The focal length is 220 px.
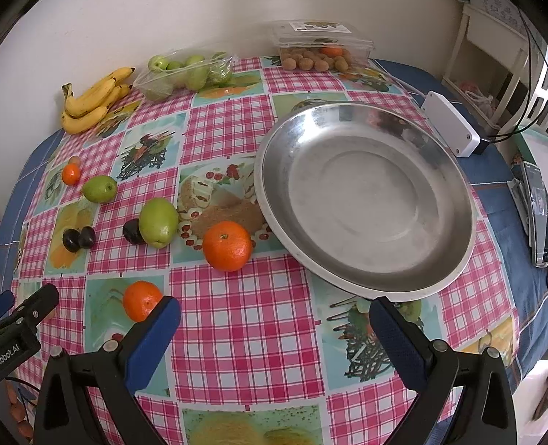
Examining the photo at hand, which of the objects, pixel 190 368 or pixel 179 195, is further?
pixel 179 195

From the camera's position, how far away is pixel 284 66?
34.0cm

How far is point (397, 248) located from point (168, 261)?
21.3 cm

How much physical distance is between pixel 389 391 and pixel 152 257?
245 mm

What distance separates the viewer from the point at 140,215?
0.18 m

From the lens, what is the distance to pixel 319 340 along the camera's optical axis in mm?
152

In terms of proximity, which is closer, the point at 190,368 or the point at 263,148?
the point at 190,368

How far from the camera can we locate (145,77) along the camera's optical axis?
304mm

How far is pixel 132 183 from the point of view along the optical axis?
23.9 cm

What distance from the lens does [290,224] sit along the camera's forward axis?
18.7 cm

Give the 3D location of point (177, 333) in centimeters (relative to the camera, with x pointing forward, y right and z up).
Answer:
(15.9, -8.1, -9.2)

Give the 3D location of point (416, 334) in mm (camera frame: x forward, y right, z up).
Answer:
(64, 54, -41)

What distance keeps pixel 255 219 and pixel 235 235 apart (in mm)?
45

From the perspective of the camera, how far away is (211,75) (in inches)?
11.80

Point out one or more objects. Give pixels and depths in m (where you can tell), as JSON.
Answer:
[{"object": "empty steel plate", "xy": [364, 199], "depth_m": 0.210}, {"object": "green fruit", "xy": [158, 221], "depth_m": 0.174}, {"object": "smartphone", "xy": [536, 209]}]

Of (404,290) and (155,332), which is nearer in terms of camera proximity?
(155,332)

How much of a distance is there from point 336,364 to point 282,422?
0.07 m

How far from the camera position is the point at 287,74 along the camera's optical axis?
1.119 feet
